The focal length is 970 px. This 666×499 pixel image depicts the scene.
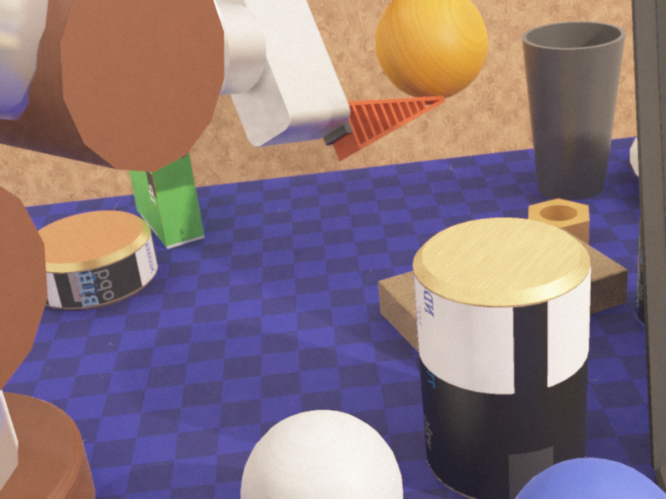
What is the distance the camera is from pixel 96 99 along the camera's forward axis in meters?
0.420

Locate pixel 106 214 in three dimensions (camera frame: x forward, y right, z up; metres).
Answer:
(0.671, -0.157, 0.024)

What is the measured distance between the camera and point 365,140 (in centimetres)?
60.1

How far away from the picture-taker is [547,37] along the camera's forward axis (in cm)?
69.6

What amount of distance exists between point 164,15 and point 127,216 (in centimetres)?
24.6

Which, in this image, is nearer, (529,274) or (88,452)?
(529,274)

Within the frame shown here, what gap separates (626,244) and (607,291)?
0.085m

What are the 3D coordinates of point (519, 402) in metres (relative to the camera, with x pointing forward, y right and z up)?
(0.400, 0.077, -0.063)

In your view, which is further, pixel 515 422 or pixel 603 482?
pixel 515 422

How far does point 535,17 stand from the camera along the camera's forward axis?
1.011m

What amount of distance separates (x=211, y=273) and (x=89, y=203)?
17.9cm

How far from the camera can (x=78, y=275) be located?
0.610 m

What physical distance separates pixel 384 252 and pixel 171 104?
238 millimetres

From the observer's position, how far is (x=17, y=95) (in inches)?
16.36

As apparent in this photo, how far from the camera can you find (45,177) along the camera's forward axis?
1.059m

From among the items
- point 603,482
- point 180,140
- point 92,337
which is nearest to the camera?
point 603,482

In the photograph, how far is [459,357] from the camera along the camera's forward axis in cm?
39.8
